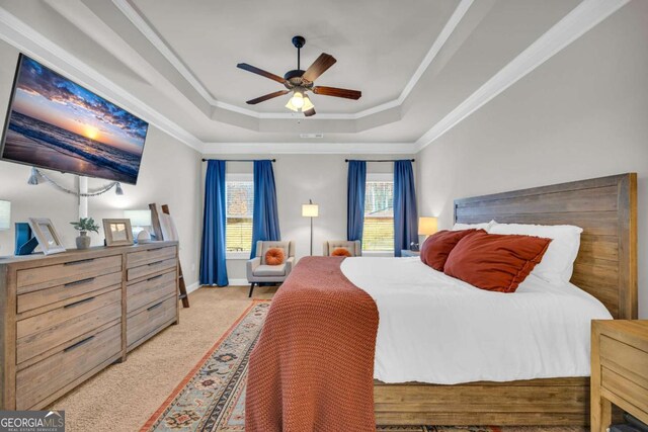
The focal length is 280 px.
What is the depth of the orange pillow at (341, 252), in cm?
477.0
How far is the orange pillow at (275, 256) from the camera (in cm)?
475.0
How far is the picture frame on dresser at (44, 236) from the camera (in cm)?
201.6
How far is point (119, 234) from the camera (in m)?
2.641
